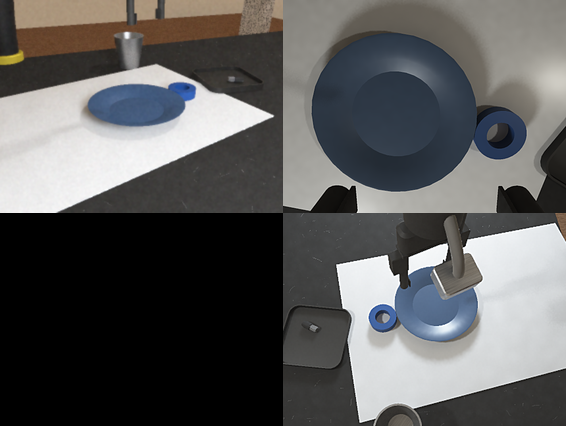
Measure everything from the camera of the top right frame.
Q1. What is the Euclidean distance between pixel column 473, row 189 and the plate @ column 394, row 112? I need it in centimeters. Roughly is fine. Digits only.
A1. 15

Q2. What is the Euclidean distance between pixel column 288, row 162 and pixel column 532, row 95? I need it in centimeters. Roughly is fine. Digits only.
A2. 32

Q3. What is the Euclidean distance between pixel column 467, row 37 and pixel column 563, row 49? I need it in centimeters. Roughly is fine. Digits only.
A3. 11

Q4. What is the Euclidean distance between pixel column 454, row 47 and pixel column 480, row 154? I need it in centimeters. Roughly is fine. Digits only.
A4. 14

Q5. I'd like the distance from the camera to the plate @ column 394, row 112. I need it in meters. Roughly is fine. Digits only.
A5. 0.26

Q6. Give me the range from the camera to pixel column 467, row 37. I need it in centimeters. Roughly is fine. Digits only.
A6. 24

